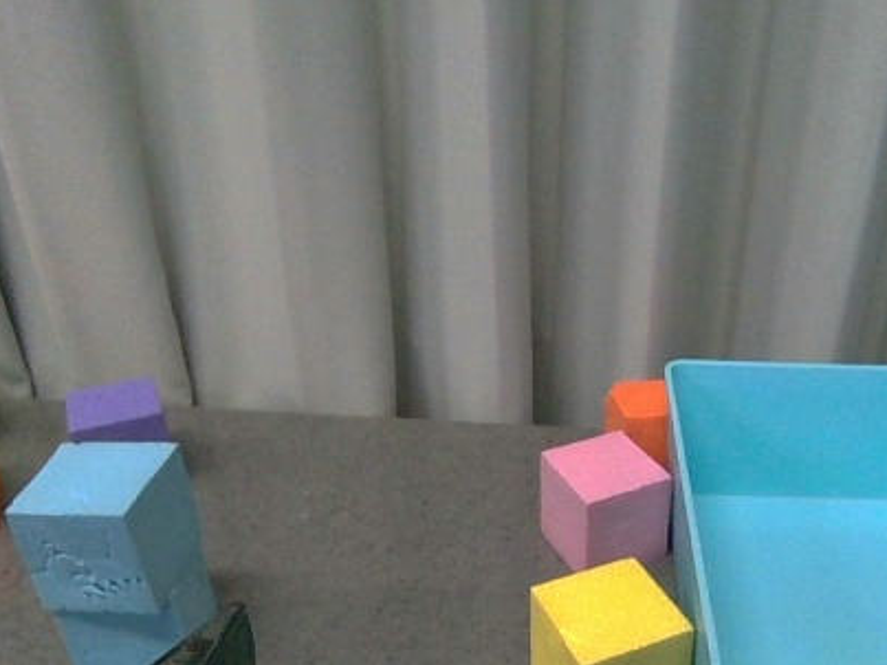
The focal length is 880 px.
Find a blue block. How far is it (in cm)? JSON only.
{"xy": [106, 529], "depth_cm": 39.1}
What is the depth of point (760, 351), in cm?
70.2
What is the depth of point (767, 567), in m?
0.54
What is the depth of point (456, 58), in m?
0.58
